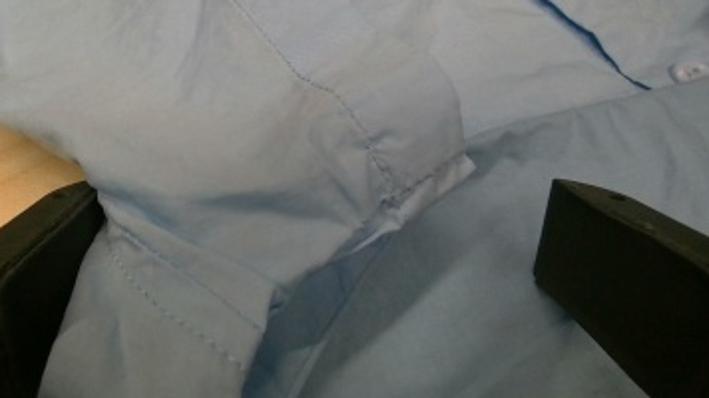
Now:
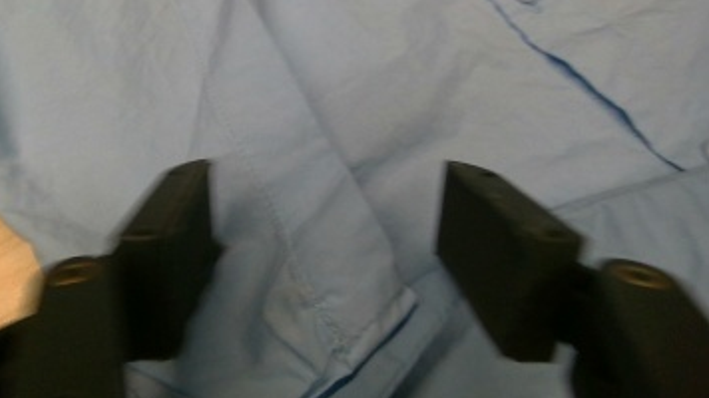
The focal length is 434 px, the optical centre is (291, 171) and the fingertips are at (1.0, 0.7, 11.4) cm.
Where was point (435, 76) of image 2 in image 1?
out of view
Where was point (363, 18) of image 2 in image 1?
out of view
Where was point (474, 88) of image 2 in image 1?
[447, 9]
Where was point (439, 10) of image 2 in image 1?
out of view
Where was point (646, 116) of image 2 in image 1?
[614, 40]
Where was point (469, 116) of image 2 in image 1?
[441, 34]
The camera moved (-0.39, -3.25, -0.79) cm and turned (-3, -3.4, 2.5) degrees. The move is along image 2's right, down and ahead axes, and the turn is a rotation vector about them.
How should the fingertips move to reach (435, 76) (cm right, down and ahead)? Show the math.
Match in image 1: out of view, so can't triangulate
Depth by eye: about 13.6 cm
Right of the camera = (x - centre x) * depth / focal length = (435 - 291) * 13.6 / 434 = 4.5 cm
Down from the camera = (y - centre y) * depth / focal length = (76 - 171) * 13.6 / 434 = -3.0 cm
Offset = (right, down, depth) - fingertips = (4.5, -3.0, 13.6) - (1.0, 0.7, 11.4) = (3.5, -3.7, 2.2) cm
Between the fingers? no
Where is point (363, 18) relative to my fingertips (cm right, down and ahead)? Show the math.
Match in image 1: out of view, so can't triangulate
Depth by eye: about 14.7 cm
Right of the camera = (x - centre x) * depth / focal length = (363 - 291) * 14.7 / 434 = 2.4 cm
Down from the camera = (y - centre y) * depth / focal length = (18 - 171) * 14.7 / 434 = -5.2 cm
Offset = (right, down, depth) - fingertips = (2.4, -5.2, 14.7) - (1.0, 0.7, 11.4) = (1.4, -5.9, 3.3) cm
Between the fingers? no
